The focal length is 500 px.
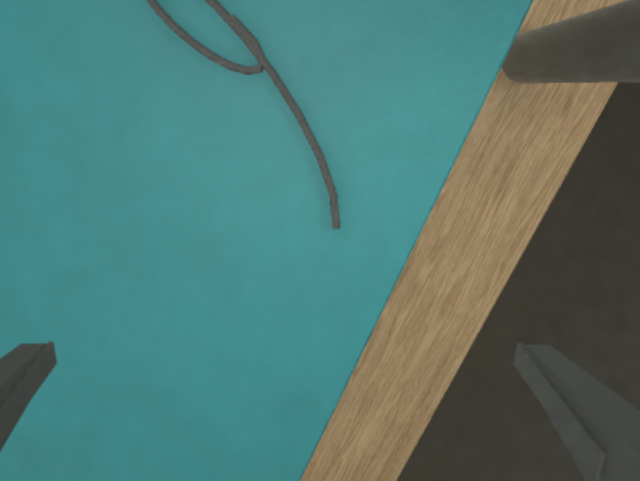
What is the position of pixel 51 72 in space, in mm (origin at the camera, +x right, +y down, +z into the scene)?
(-204, -127, 356)

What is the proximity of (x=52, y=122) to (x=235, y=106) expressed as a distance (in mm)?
146

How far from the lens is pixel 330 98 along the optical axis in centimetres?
35.0

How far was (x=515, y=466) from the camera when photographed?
0.783 m

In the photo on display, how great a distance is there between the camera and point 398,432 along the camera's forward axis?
1165 millimetres

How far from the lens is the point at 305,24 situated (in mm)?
336

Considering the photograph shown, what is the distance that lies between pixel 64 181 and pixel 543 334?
75.5 centimetres

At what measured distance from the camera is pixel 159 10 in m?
0.333

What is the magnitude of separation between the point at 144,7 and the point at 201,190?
0.451 feet

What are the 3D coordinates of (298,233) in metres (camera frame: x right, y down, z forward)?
(-0.017, -0.006, 0.382)

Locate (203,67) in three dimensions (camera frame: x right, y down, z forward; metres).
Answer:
(-0.085, -0.126, 0.348)

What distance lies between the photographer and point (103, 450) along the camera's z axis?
45.8cm

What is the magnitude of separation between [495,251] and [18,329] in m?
0.859

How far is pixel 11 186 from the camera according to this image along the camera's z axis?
386 millimetres

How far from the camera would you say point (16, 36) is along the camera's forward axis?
0.350 m

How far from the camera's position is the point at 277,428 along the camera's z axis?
1.430ft
